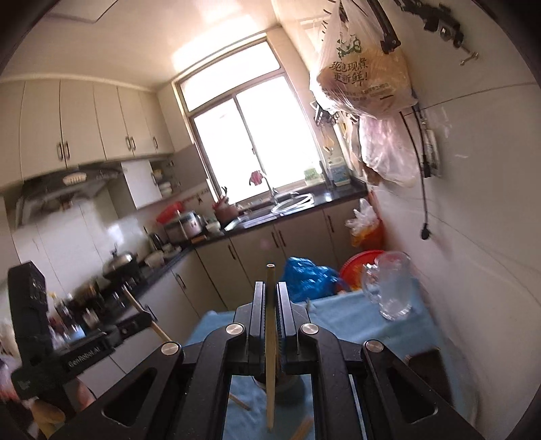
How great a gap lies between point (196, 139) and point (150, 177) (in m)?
0.676

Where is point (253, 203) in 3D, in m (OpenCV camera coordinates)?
(-0.137, -0.305, 2.102)

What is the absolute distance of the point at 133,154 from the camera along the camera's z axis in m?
1.401

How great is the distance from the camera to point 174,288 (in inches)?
53.06

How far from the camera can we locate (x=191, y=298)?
148.1 centimetres

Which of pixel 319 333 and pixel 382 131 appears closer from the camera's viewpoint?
pixel 319 333

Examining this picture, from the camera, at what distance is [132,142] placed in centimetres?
138.9

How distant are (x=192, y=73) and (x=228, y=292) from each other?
2.379m

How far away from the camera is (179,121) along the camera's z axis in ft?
6.113

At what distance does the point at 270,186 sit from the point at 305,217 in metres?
0.611

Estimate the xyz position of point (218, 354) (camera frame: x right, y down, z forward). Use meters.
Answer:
(-0.017, 0.042, 0.062)

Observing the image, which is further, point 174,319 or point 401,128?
point 174,319

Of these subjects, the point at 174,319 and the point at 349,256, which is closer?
the point at 174,319

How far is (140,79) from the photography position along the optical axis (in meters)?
1.374

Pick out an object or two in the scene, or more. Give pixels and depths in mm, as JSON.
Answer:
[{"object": "dark cup", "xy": [280, 382], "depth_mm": 279}]

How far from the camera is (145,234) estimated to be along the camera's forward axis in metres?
1.819

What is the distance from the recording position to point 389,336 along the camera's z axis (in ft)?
1.187

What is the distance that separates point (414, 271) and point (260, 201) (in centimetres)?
159.4
